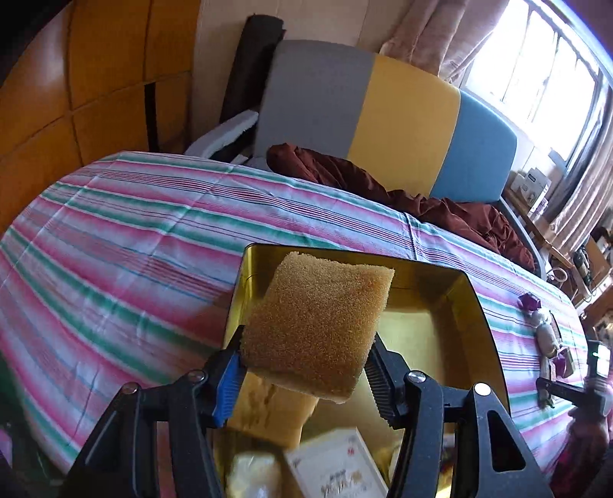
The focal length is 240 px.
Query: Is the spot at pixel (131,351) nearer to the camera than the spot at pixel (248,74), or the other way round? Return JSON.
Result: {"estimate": "spot at pixel (131,351)"}
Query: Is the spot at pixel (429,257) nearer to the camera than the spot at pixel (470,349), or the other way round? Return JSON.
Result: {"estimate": "spot at pixel (470,349)"}
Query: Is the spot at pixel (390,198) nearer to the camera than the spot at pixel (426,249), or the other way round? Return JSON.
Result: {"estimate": "spot at pixel (426,249)"}
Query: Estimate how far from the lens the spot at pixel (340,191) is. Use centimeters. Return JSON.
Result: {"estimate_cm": 42.2}
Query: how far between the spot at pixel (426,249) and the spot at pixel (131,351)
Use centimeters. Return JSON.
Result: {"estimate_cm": 44.8}
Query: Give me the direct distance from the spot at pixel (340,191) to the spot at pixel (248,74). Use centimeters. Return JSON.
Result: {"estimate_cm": 76.8}
